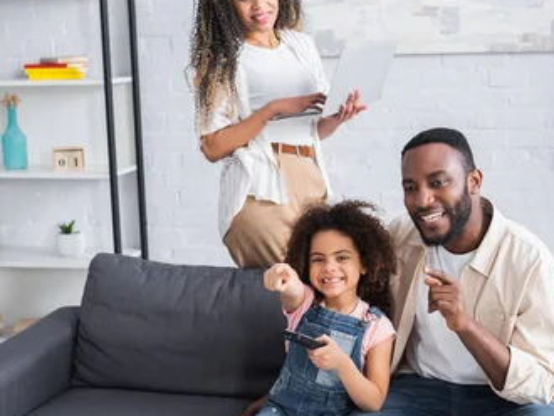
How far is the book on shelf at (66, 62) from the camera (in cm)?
421.1
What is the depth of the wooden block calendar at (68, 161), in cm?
439.8
